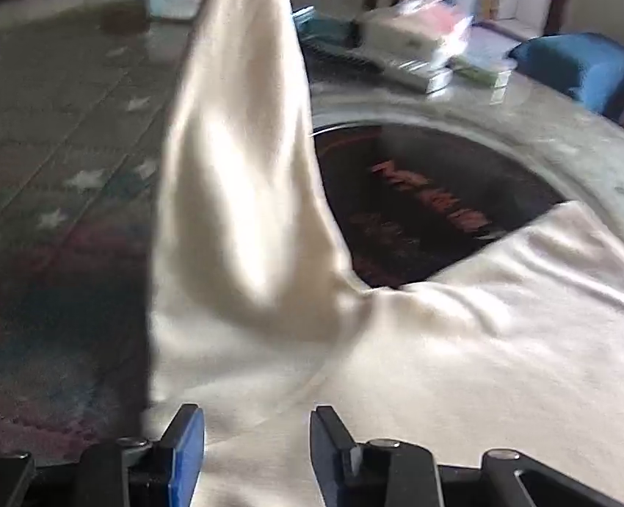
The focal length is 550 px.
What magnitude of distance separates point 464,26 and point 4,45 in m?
0.534

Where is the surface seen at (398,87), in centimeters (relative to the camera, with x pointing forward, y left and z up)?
(50.5, -8.5, 16.0)

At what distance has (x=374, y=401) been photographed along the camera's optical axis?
211 millimetres

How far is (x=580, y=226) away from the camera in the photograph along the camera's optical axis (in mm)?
339

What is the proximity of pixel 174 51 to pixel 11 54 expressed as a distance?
7.49 inches

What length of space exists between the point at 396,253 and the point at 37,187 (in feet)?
0.725

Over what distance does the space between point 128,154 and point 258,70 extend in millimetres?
173

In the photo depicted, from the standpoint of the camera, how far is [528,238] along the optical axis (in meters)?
0.321

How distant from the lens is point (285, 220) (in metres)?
0.230

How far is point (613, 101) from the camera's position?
154.0 centimetres

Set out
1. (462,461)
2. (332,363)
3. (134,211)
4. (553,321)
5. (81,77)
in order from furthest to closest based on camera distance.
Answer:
(81,77), (134,211), (553,321), (332,363), (462,461)

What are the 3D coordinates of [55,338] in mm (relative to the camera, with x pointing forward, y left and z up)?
(220, 113, -37)

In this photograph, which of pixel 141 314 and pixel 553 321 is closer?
pixel 141 314

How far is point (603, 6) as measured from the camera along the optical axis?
176.1 cm

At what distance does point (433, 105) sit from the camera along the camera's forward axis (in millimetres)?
483

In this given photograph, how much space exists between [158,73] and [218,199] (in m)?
0.320

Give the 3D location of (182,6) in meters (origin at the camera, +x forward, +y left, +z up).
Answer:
(0.610, 0.152, 0.306)

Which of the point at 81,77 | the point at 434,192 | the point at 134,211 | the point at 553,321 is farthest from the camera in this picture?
the point at 81,77

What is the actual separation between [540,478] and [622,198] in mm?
403

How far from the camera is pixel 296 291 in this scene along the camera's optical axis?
0.767 feet

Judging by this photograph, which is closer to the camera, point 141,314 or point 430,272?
point 141,314

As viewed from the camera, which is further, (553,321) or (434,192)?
(434,192)

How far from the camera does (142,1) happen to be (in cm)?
70.0
